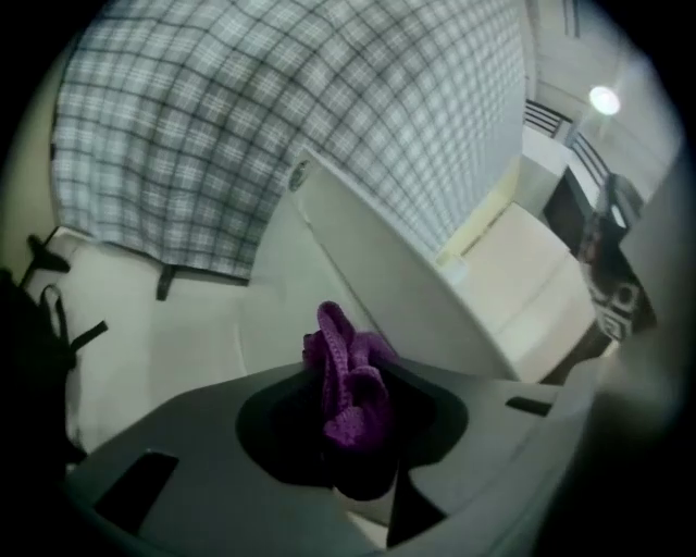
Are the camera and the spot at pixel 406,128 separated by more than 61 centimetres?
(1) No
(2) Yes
1
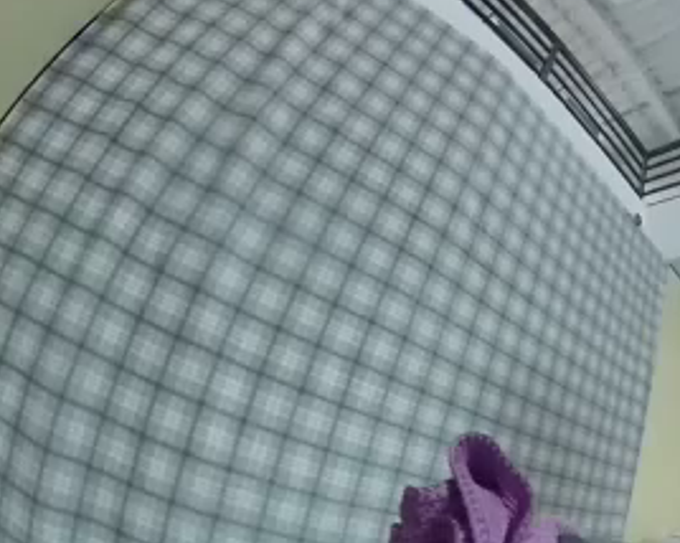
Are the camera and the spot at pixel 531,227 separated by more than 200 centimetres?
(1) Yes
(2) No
2
